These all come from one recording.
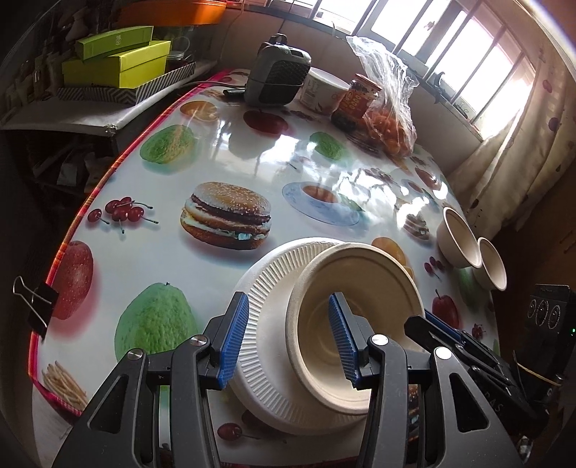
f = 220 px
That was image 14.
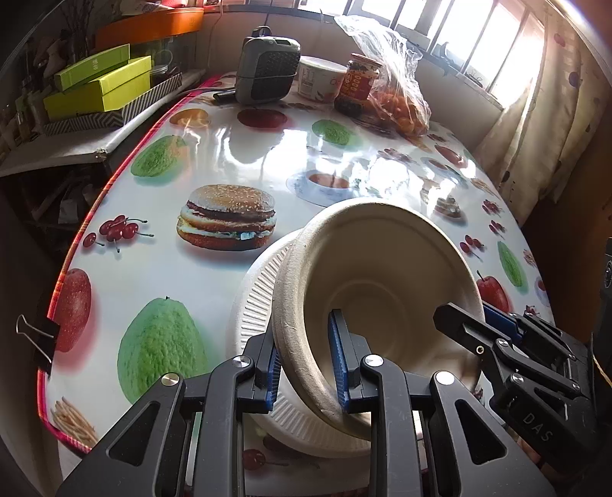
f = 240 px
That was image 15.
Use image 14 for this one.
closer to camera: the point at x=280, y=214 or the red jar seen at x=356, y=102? The point at x=280, y=214.
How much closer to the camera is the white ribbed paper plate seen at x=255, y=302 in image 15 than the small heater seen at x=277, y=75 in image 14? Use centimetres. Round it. 16 centimeters.
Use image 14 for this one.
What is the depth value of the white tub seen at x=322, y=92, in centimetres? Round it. About 40 centimeters.
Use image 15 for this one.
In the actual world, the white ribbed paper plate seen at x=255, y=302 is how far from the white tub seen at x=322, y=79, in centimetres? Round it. About 46 centimeters.
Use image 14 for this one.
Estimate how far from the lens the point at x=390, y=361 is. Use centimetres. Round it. About 6 centimeters.
